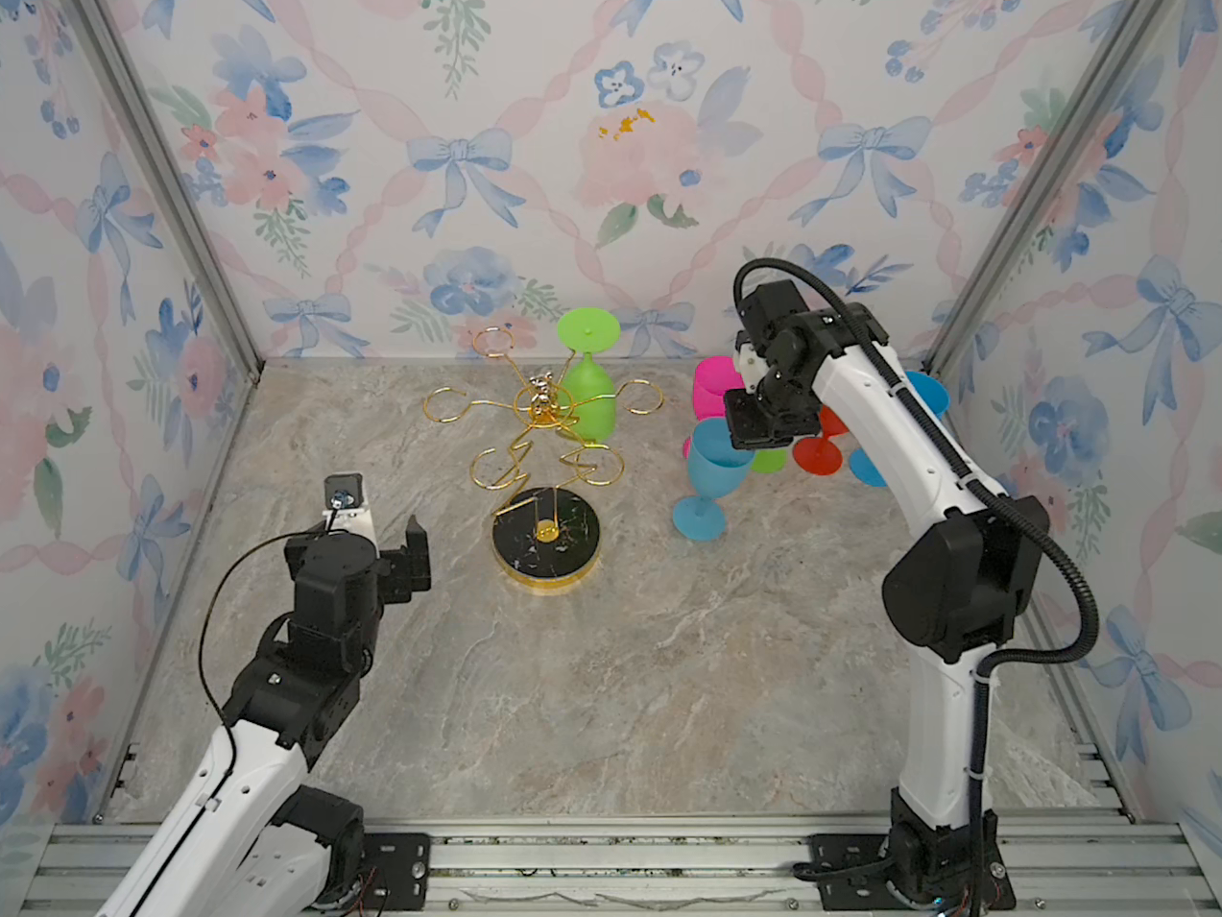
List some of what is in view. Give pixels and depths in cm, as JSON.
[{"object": "gold wire glass rack", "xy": [546, 537], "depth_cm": 99.9}]
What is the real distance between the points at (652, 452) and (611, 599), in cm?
26.1
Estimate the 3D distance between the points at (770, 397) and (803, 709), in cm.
39.7
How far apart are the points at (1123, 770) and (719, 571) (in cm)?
52.7
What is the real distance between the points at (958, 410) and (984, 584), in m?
0.761
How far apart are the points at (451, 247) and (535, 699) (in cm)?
66.2
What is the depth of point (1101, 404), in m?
0.905
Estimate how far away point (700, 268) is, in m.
1.126
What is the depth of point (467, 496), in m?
1.065
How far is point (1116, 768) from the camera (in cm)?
87.4
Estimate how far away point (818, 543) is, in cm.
101.6
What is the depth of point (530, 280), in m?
1.150
